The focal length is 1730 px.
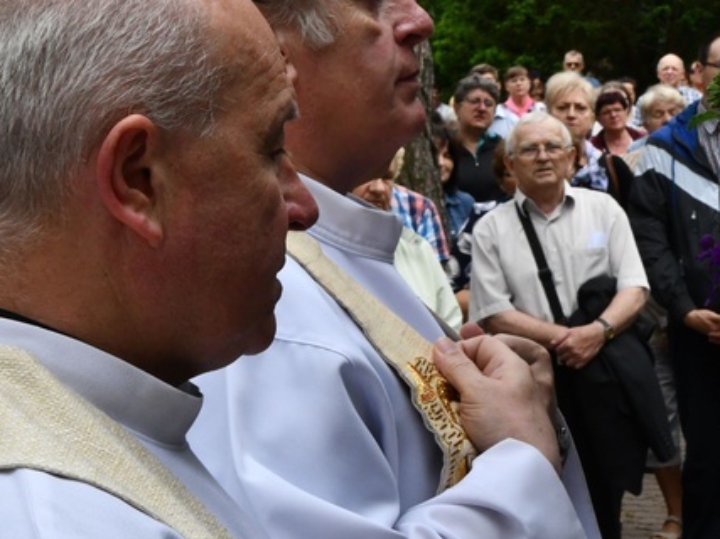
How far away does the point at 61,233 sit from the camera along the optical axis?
57.0 inches

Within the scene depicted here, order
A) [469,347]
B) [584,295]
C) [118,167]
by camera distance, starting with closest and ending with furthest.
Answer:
[118,167] → [469,347] → [584,295]

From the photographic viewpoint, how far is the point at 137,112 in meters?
1.43

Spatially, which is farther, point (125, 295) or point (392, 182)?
point (392, 182)

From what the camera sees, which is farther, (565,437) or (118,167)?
(565,437)

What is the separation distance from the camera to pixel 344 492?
6.49 feet

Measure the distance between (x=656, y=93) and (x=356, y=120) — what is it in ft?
30.9

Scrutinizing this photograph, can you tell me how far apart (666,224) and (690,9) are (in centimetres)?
2420

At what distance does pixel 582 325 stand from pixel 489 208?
1638 mm

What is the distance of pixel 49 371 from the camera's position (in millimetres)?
1407

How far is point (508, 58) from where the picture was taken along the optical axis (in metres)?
31.5

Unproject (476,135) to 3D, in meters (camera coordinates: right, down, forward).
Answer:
(0.75, -0.86, 11.09)

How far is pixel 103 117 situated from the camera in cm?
143

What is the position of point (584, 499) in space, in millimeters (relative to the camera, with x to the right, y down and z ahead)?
(310, 318, 2405)

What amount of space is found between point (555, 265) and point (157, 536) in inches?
241

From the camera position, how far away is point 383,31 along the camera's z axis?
2.34 metres

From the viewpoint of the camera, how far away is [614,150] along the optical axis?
37.1ft

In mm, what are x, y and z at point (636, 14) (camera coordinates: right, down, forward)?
(4923, -4548, 30691)

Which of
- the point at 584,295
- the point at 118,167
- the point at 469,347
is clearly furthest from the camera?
the point at 584,295

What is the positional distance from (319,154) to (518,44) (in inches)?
1172

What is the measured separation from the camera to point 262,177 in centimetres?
154

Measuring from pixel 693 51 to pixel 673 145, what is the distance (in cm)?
2483

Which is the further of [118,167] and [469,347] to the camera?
[469,347]
